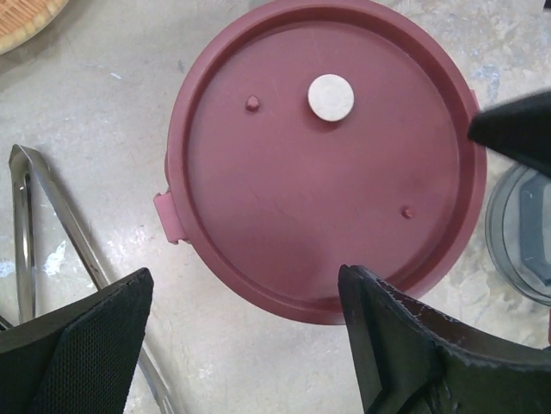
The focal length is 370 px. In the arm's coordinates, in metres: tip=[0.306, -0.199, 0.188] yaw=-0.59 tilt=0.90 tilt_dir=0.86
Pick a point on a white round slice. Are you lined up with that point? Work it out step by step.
White round slice: pixel (331, 97)
Where the gripper would land if lowered vertically: (248, 265)
Offset right in the image ≈ 0.036 m
Offset up in the image ≈ 0.074 m
Image right, in the arm's axes = (cos(yaw), sin(yaw)) = (cos(-0.59), sin(-0.59)) = (0.831, -0.556)
Image up, in the arm's axes = (-sin(yaw), cos(yaw)) = (0.556, 0.831)
Move = offset right × image right + offset up × image up = 0.036 × (0.831, -0.556) + 0.074 × (0.556, 0.831) = (0.071, 0.041) m
New position = tip + move = (0.306, -0.199) + (0.071, 0.041) = (0.377, -0.158) m
Length of the move = √(0.071² + 0.041²) = 0.082 m
Lined up (within 0.02 m)? 0.082 ≥ 0.02, so no
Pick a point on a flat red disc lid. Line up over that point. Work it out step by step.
Flat red disc lid: pixel (325, 172)
Where the gripper would land if lowered vertically: (248, 265)
Offset right in the image ≈ 0.035 m
Offset up in the image ≈ 0.043 m
Image right, in the arm's axes = (cos(yaw), sin(yaw)) = (cos(-0.59), sin(-0.59)) = (0.831, -0.556)
Image up, in the arm's axes = (-sin(yaw), cos(yaw)) = (0.556, 0.831)
Move = offset right × image right + offset up × image up = 0.035 × (0.831, -0.556) + 0.043 × (0.556, 0.831) = (0.053, 0.016) m
New position = tip + move = (0.306, -0.199) + (0.053, 0.016) = (0.359, -0.183) m
Length of the move = √(0.053² + 0.016²) = 0.055 m
Lined up before moving (within 0.02 m)? 0.055 ≥ 0.02, so no
